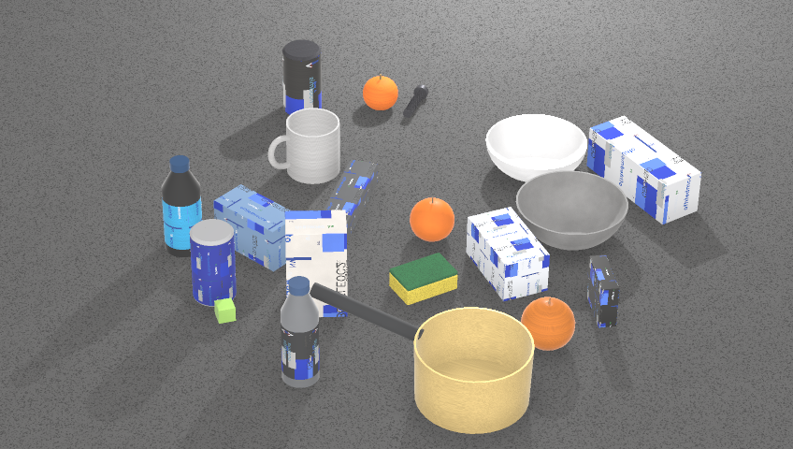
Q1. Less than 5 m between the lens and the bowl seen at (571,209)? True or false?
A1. True

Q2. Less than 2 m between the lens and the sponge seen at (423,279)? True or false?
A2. False

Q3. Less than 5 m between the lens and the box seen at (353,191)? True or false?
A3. True

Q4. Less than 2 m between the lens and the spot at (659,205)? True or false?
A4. False

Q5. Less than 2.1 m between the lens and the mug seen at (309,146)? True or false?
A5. False

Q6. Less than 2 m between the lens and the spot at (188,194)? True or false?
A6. False

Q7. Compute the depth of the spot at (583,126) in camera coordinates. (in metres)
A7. 3.61 m

